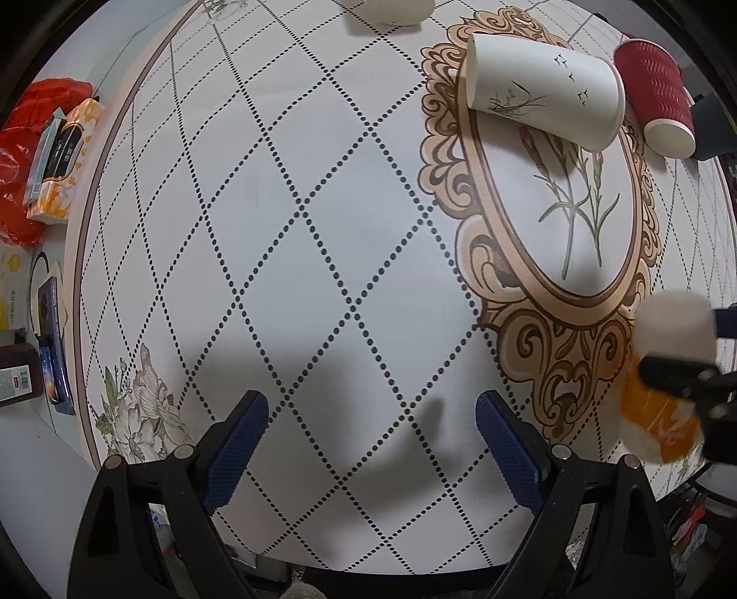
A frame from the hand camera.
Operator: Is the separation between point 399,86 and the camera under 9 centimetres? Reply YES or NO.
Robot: NO.
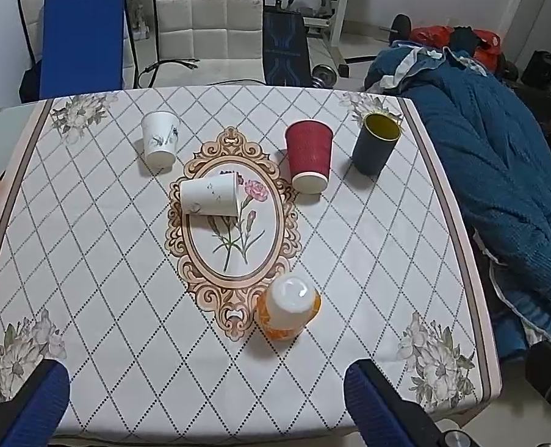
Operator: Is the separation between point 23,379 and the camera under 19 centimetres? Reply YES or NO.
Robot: NO.
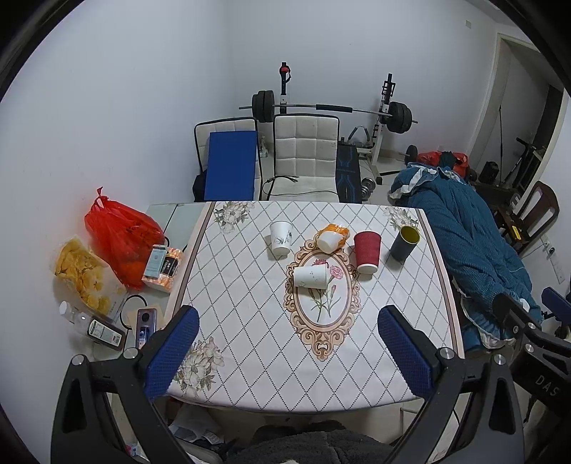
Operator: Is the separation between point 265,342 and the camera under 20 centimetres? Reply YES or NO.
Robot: NO.
